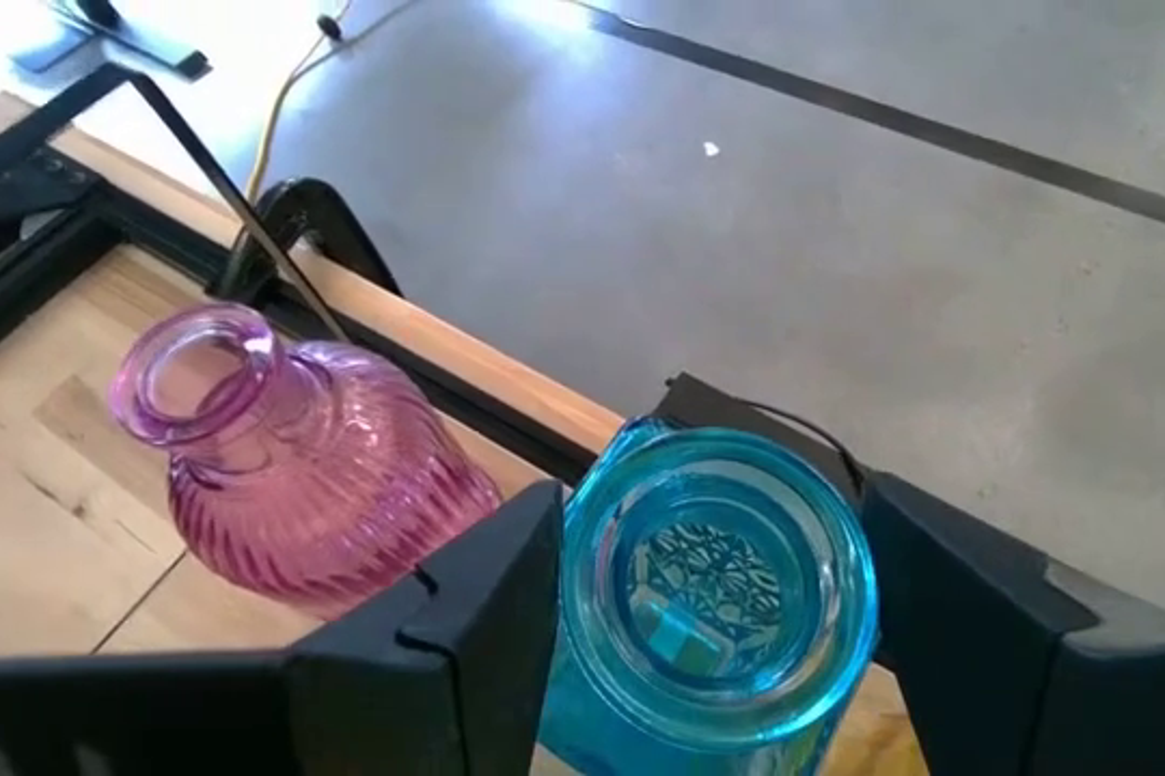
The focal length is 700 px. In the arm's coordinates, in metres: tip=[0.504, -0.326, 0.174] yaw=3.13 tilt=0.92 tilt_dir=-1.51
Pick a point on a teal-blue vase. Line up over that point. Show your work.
Teal-blue vase: pixel (715, 580)
Going straight down, the gripper lands at: (716, 507)
Gap right in the picture ≈ -0.001 m
Gap up in the picture ≈ -0.011 m
Picture right, in the arm's axes = (cos(yaw), sin(yaw)) = (cos(3.13), sin(3.13)) = (-1.000, 0.012)
Picture up, in the arm's axes = (-sin(yaw), cos(yaw)) = (-0.012, -1.000)
Move = gap right · picture right + gap up · picture up = -0.001 · (-1.000, 0.012) + (-0.011) · (-0.012, -1.000) = (0.001, 0.011) m
New position = tip + move = (0.504, -0.326) + (0.001, 0.011) = (0.505, -0.315) m
Length of the move = √(0.001² + 0.011²) = 0.011 m
Lined up already (within 0.02 m)? 0.011 < 0.02, so yes
